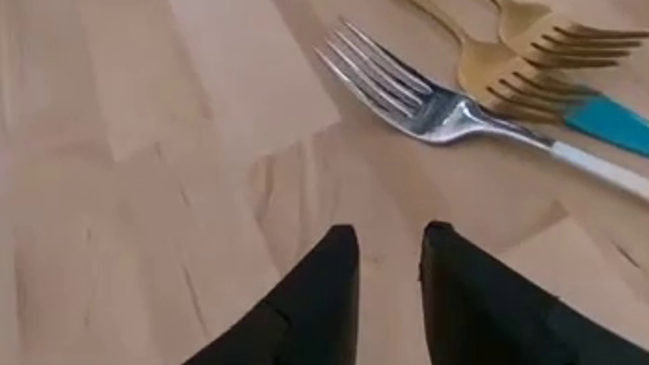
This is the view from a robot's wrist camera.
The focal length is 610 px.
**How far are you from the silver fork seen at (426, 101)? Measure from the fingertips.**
0.126 metres

